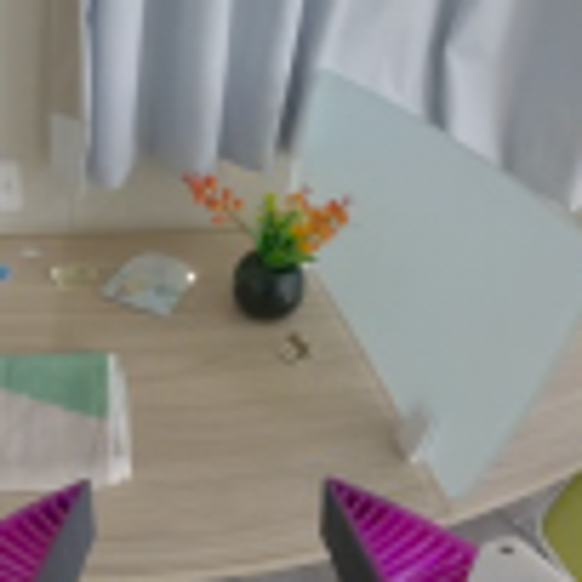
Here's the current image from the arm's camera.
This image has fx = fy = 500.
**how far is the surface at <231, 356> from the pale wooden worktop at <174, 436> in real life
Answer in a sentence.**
That's roughly 15.4 centimeters.

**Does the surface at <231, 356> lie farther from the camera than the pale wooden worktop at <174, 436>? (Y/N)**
Y

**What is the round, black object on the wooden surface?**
A vase

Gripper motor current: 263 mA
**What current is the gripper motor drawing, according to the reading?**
The gripper motor is drawing 263 mA.

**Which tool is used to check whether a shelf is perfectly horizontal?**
A spirit level

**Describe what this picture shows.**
A robot gripper with magenta ribbed fingers is over a pale wooden table that holds a small pot of orange flowers, a frosted divider panel and a few other items, with light curtains behind.

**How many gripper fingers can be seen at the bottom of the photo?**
There are two gripper fingers.

